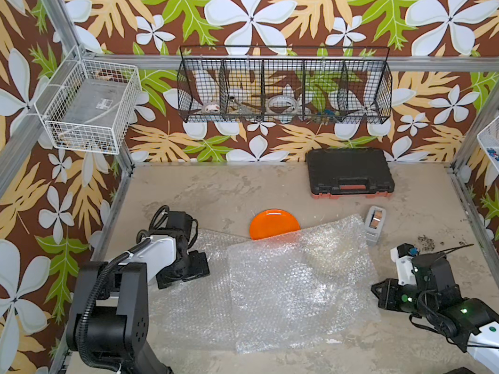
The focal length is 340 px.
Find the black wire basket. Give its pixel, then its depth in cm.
(223, 84), 98.3 cm
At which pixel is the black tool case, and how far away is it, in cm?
(336, 173), 120.8 cm
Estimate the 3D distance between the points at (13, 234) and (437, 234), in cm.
108.5
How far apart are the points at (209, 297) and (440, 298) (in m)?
0.55
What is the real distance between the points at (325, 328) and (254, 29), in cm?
77.4
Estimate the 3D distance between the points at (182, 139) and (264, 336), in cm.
70.7
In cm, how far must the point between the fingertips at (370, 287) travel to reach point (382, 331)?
12.7
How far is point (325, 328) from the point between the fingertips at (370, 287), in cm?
14.5
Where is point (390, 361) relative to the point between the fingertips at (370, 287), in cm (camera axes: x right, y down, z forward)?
4.5, 17.4, -0.9
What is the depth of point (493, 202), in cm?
108.3
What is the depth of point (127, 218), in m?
1.10
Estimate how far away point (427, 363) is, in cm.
82.3
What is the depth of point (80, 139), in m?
0.80
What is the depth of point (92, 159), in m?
1.05
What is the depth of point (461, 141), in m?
1.19
